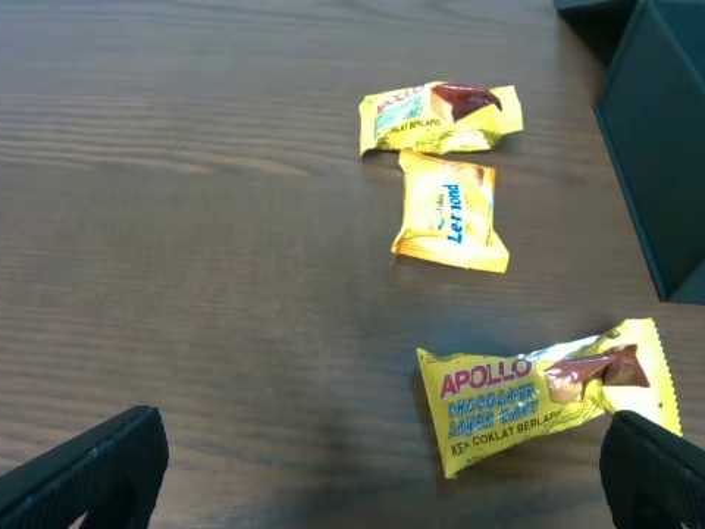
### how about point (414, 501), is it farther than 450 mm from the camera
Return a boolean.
false

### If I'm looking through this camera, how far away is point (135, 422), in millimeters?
Roughly 88 mm.

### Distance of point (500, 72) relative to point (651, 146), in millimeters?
They're about 155 mm apart.

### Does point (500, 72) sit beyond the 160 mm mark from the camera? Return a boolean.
true

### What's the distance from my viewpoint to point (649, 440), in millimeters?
Somewhere near 77 mm.

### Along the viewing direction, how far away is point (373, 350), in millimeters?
It's about 231 mm away.

